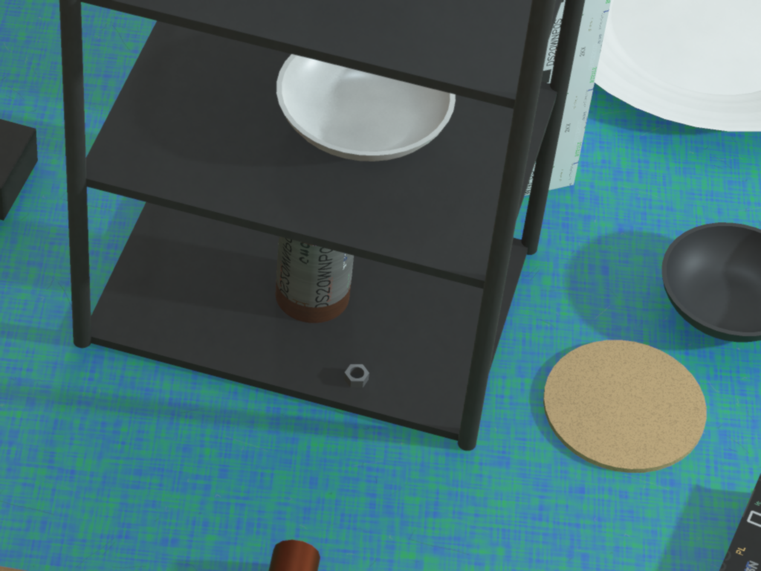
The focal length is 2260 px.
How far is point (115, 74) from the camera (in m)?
1.526
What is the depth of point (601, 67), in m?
1.545
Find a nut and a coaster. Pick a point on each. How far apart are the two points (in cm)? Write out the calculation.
Nut: pixel (358, 371), depth ≈ 136.1 cm
Coaster: pixel (624, 406), depth ≈ 136.6 cm
Offset across the image ≈ 16.2 cm
Depth offset = 136.6 - 136.1 = 0.5 cm
Distance = sqrt(offset across the image^2 + depth offset^2) = sqrt(16.2^2 + 0.5^2) = 16.2 cm
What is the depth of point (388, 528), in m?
1.298
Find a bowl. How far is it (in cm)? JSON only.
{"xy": [717, 279], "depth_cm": 143.9}
